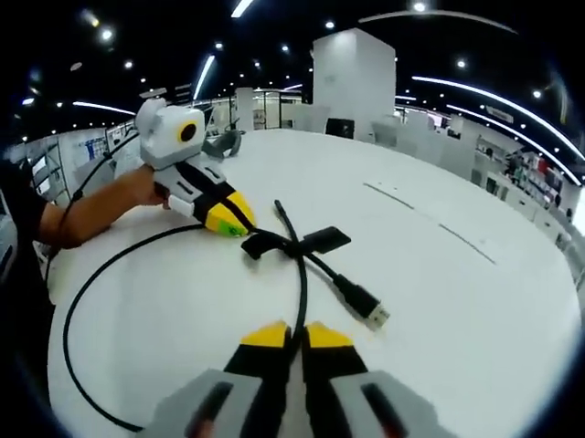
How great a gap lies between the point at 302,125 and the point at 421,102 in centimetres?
400.2

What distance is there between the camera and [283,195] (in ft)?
0.999

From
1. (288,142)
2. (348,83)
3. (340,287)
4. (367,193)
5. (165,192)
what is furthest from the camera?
(348,83)

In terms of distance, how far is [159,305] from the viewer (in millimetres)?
126

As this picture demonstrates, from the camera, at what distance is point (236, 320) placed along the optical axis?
12.4cm

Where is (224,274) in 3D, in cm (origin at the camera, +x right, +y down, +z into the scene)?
(-6.3, 3.9, 16.2)

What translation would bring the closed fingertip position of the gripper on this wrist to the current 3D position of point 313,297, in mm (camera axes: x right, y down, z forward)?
(3, -4, 17)

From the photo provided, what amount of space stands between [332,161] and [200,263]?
18.23 inches

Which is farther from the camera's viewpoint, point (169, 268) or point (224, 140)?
point (224, 140)

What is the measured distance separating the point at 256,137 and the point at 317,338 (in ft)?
3.856

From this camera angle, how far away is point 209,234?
8.41 inches

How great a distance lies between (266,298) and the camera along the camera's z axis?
143mm

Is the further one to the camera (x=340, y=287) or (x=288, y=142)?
(x=288, y=142)

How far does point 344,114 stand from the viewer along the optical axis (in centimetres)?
241.9

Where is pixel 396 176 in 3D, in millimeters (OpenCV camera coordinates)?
(262, -141, 432)

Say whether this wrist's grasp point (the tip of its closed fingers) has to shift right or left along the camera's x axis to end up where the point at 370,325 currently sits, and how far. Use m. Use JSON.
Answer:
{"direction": "right", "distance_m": 0.044}

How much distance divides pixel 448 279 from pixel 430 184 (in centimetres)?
37.0

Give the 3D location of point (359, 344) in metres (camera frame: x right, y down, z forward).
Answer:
(0.044, 0.077, 0.108)

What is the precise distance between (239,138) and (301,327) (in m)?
0.619

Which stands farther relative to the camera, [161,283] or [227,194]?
[227,194]

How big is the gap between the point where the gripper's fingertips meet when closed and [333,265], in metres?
0.057

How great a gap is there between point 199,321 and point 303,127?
3.390 meters

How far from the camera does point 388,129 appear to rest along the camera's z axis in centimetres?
203.8

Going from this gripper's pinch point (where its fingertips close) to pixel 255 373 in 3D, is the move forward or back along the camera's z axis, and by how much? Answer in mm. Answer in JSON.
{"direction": "back", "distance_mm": 72}

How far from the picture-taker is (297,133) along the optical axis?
3.972ft

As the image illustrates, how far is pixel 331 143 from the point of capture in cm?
83.8

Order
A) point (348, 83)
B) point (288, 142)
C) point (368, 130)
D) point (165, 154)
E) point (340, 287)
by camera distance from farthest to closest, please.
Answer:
point (368, 130), point (348, 83), point (288, 142), point (165, 154), point (340, 287)
